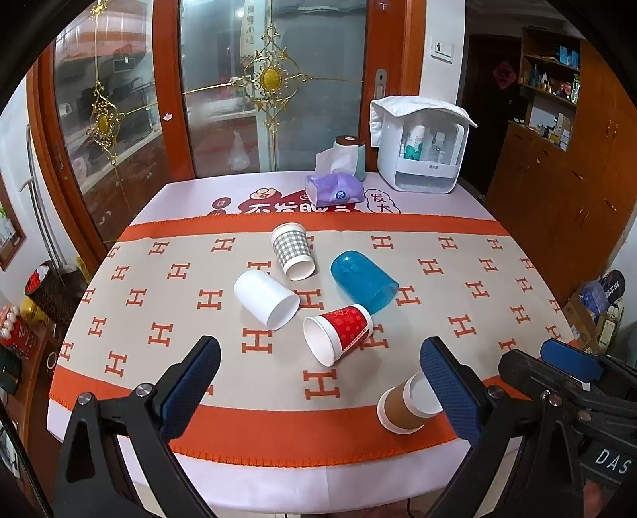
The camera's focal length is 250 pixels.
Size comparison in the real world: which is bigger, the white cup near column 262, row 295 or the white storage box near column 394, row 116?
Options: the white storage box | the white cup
the white storage box
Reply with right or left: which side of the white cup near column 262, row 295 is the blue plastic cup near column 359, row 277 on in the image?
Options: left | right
right
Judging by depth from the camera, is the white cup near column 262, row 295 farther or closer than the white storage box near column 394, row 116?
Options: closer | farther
closer
